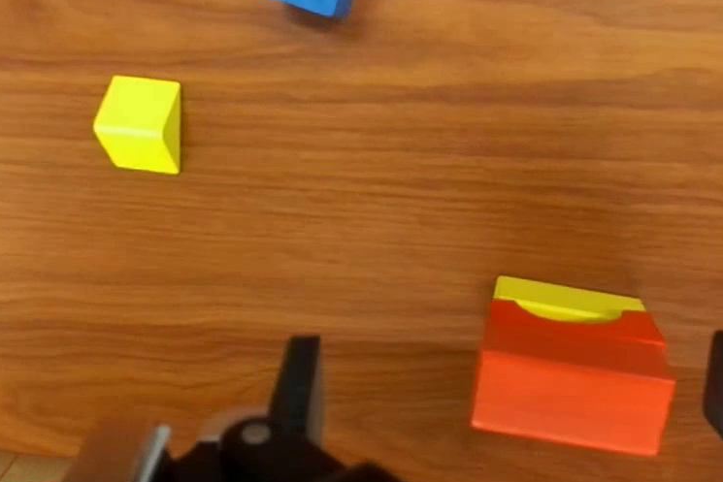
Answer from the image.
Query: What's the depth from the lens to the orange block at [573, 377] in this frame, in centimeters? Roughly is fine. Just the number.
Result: 23
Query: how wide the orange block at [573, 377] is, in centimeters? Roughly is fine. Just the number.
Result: 6
